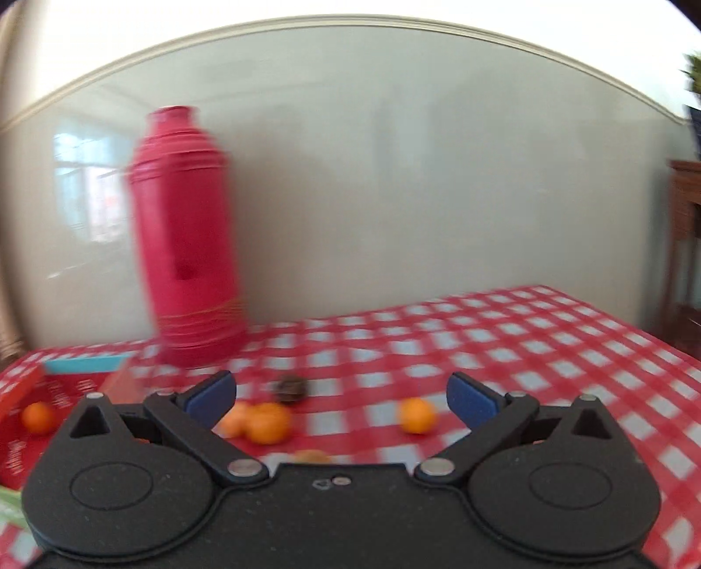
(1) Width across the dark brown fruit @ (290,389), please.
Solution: ~40 mm
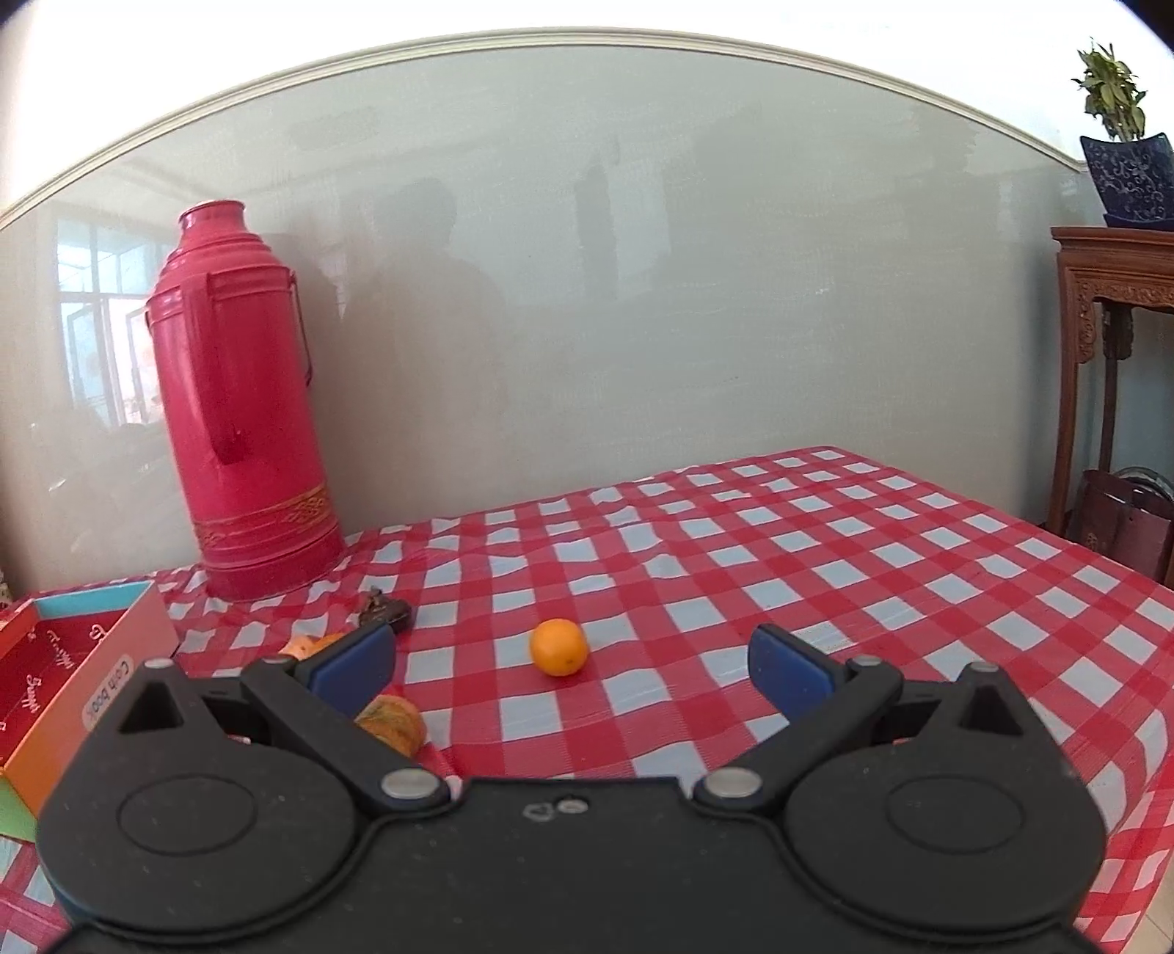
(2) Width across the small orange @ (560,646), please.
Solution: ~33 mm
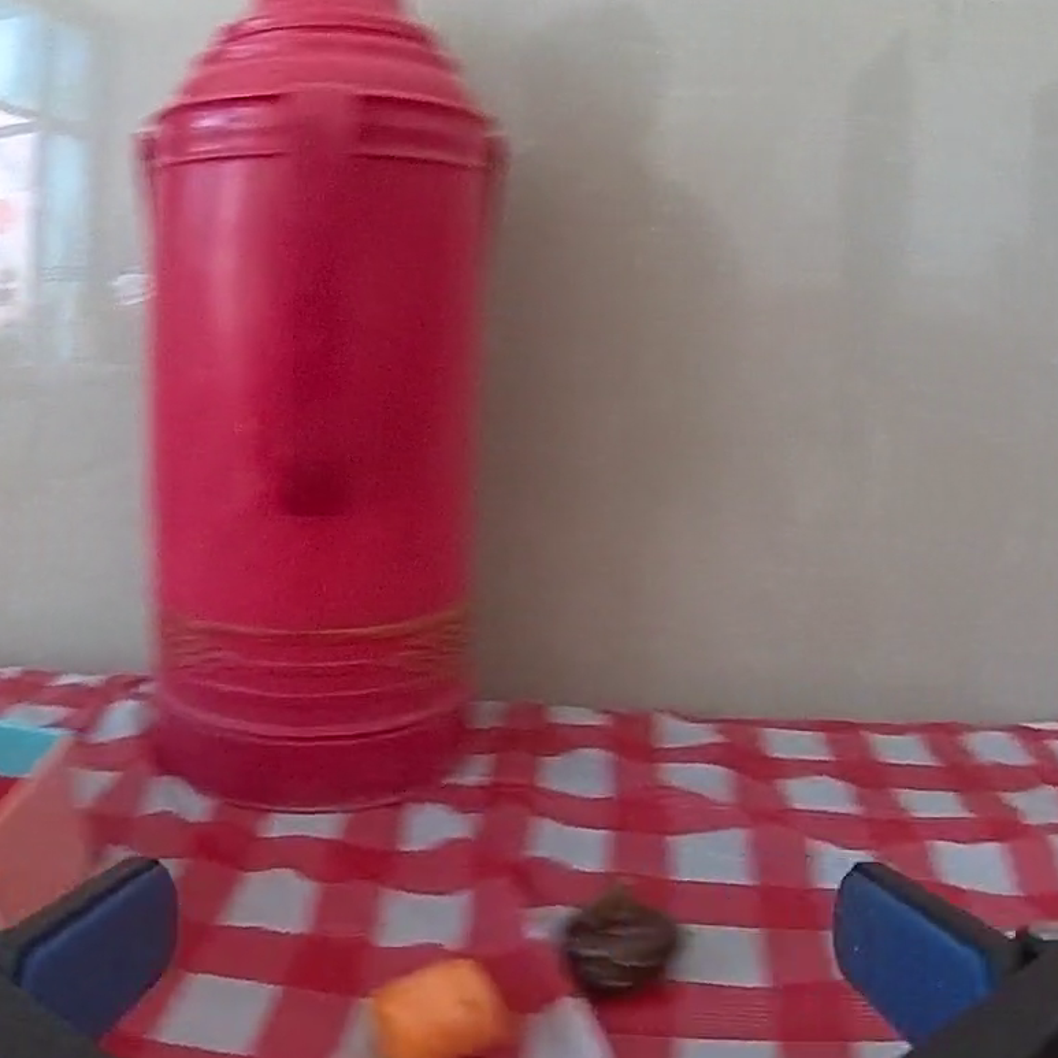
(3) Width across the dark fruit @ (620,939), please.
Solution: ~35 mm
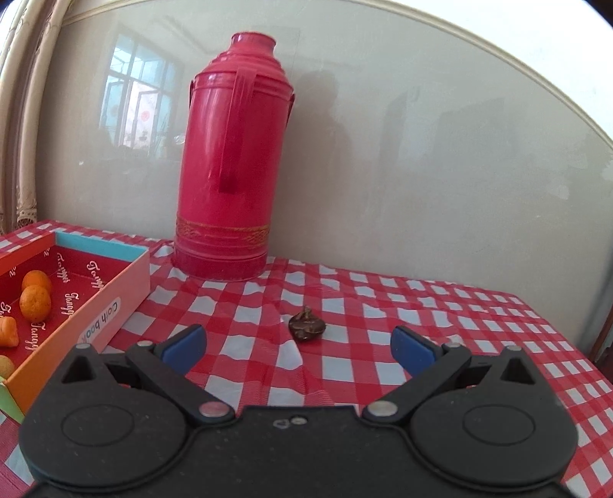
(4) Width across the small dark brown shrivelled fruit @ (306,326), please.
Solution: ~35 mm
